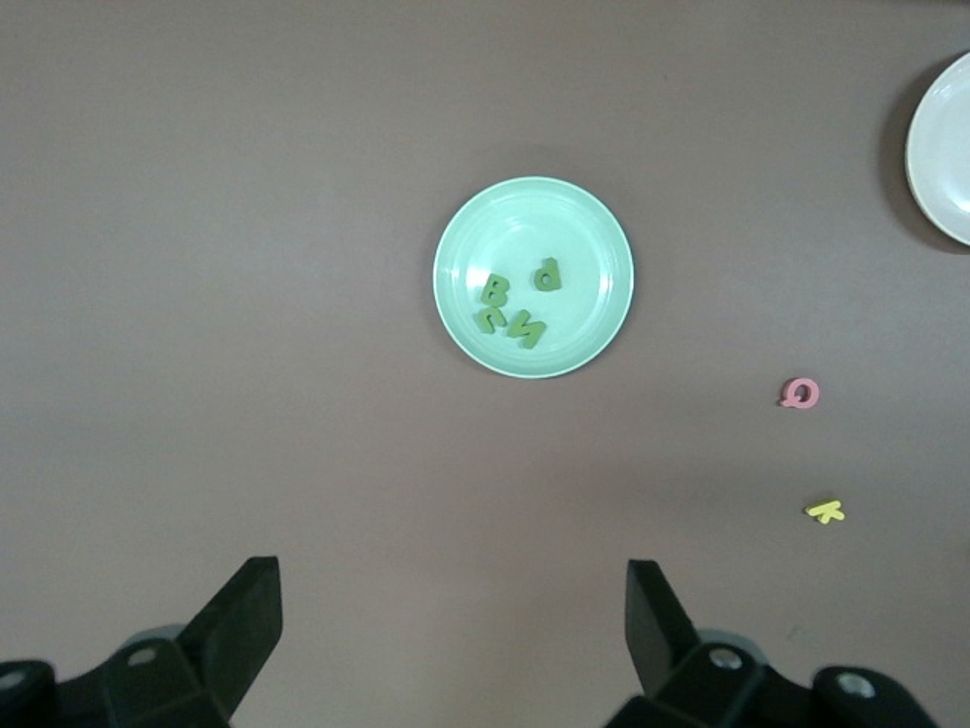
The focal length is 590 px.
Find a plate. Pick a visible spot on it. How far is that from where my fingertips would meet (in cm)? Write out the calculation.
Where the fingertips would meet: at (453, 592), depth ≈ 16.4 cm
Plate: at (534, 261), depth ≈ 60.5 cm
Forward = object depth − fingertip depth = 60.5 − 16.4 = 44.1 cm
Right of the fingertips ≈ 5.6 cm
Down from the fingertips ≈ -17.4 cm
Total distance = √(forward² + right² + down²) = √(44.1² + 5.6² + (-17.4)²) = 47.7 cm
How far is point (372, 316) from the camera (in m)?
0.62
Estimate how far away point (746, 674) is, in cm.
10.0
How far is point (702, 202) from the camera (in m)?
0.59
